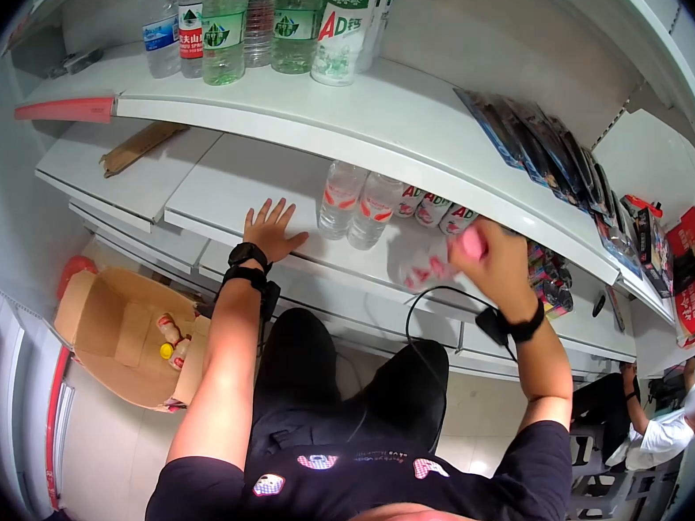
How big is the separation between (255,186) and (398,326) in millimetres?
575

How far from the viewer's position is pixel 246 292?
36.8 cm

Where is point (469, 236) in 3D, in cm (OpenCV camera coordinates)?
(15.3, -3.0, 31.3)

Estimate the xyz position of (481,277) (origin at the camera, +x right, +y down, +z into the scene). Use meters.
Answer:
(0.164, 0.021, 0.304)

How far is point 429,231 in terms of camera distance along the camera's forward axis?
0.64 meters

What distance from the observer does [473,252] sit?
1.019 feet

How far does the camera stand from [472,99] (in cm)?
38.7

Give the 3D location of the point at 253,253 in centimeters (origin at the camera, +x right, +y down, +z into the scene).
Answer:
(-14.9, -1.1, 41.3)

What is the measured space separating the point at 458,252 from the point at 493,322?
0.13 meters

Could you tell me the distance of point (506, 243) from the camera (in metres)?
0.28

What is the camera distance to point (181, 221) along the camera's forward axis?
522 millimetres

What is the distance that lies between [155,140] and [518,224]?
33.13 inches

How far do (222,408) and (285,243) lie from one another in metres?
0.33

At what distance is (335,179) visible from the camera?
0.45 metres

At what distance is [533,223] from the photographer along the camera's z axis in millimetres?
276

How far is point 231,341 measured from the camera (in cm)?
30.8
